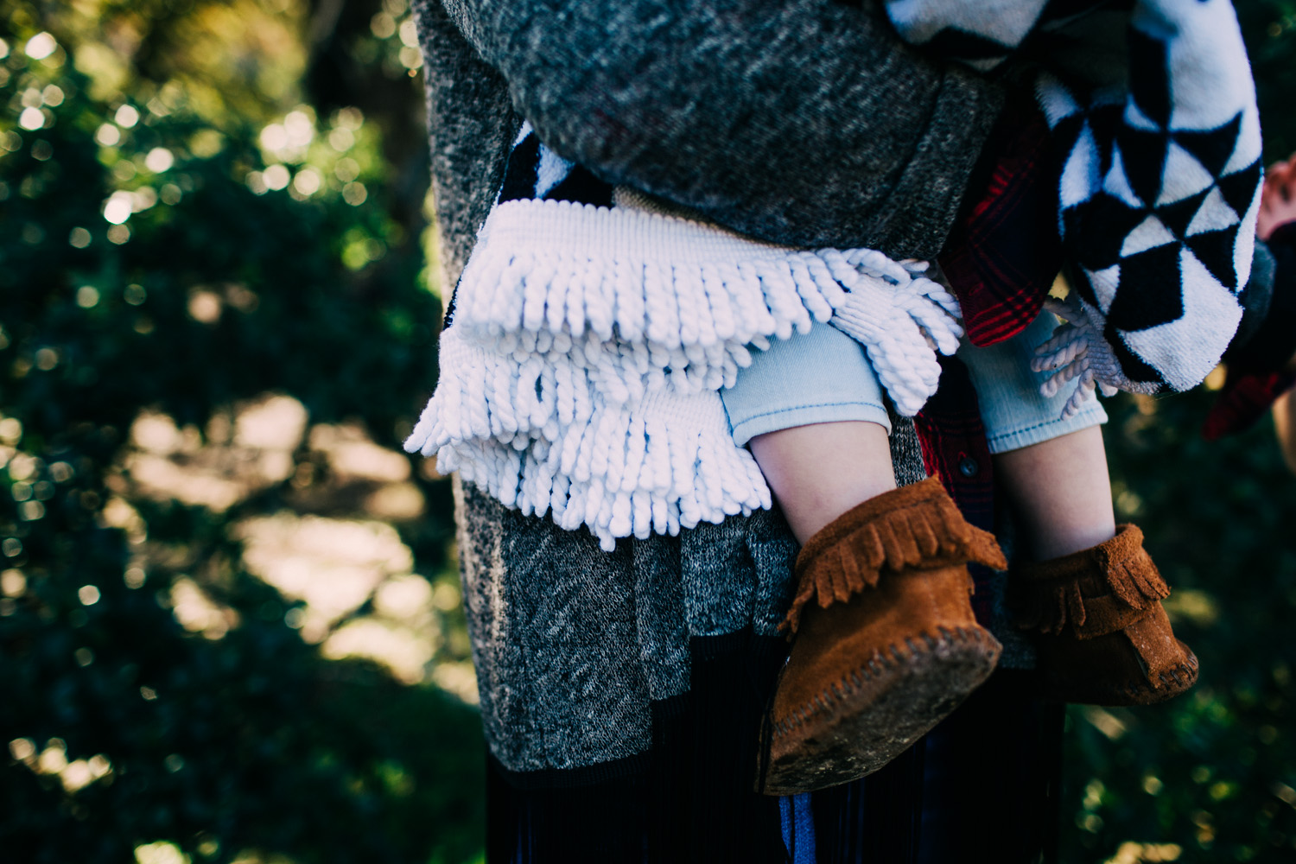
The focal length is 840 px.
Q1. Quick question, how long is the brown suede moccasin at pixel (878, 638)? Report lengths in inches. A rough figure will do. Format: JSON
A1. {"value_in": 5}

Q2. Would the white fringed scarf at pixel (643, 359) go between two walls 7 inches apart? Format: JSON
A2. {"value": false}

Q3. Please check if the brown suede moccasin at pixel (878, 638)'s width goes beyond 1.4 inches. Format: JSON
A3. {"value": true}

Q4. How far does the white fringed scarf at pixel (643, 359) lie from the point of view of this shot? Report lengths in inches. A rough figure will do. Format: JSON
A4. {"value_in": 14}

